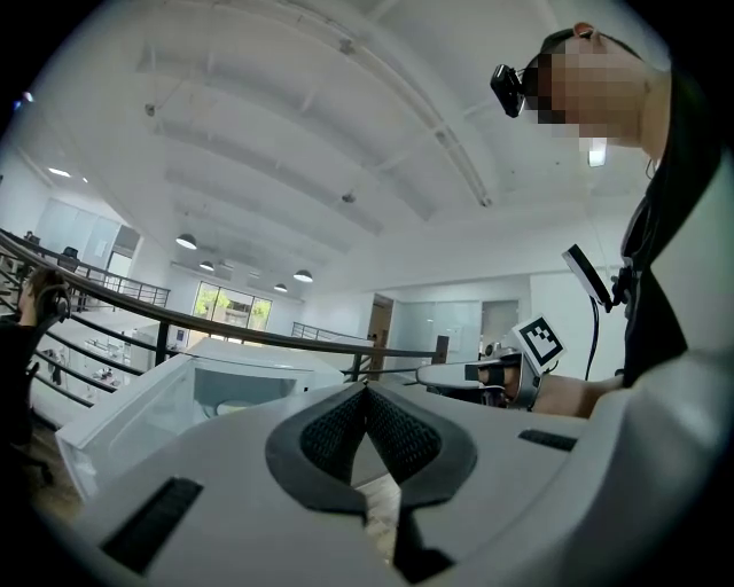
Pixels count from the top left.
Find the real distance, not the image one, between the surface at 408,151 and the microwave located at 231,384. 9.9 ft.
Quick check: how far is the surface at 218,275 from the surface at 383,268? 19.5 ft.
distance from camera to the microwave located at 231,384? 1.6 ft.
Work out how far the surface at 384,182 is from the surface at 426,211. 3.8 ft.
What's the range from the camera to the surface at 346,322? 16.6 ft.
